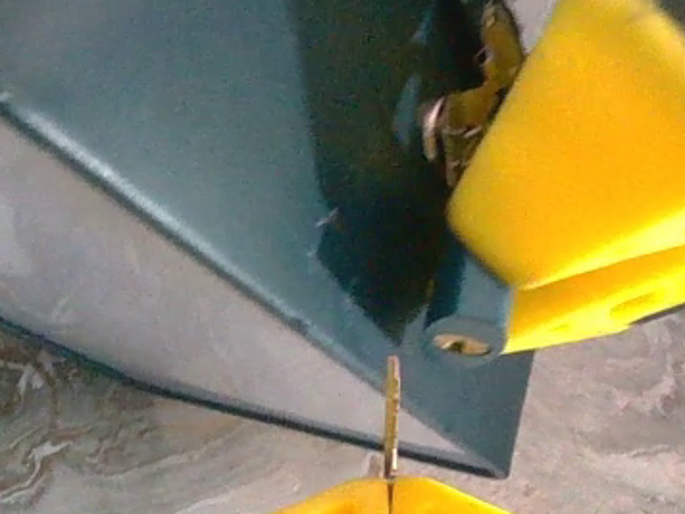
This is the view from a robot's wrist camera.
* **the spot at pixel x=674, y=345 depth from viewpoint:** 587 mm
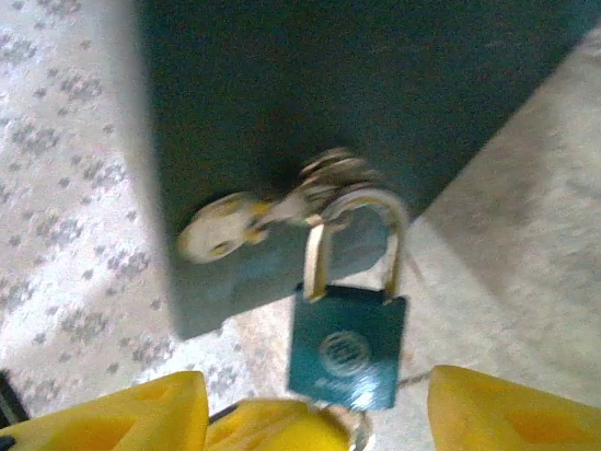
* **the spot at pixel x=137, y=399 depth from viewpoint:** 78 mm
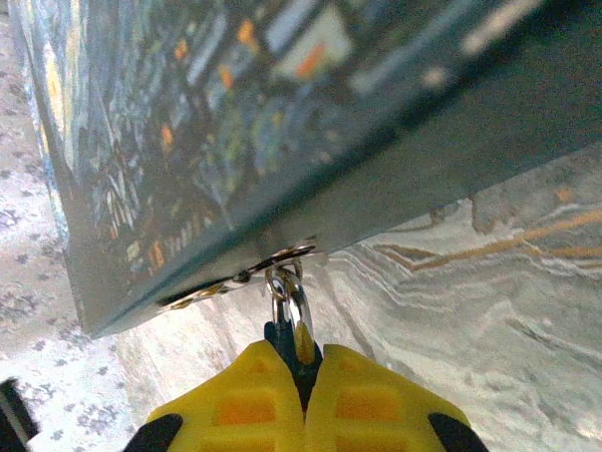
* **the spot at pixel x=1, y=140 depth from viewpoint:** 500 mm
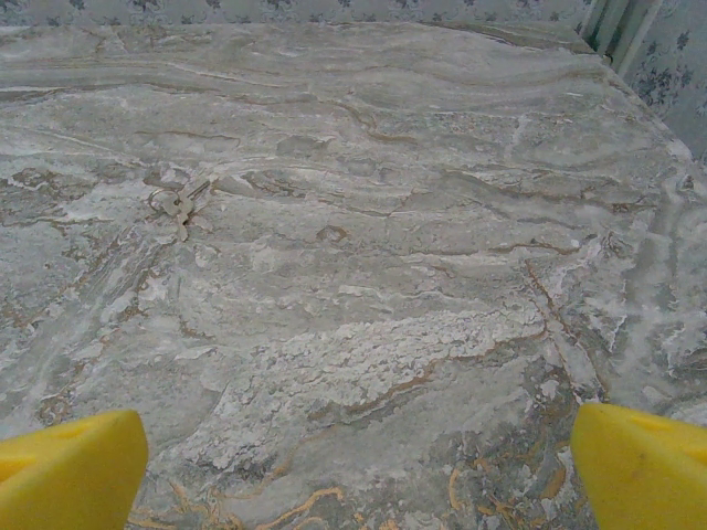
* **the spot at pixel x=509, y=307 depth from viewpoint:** 190 mm
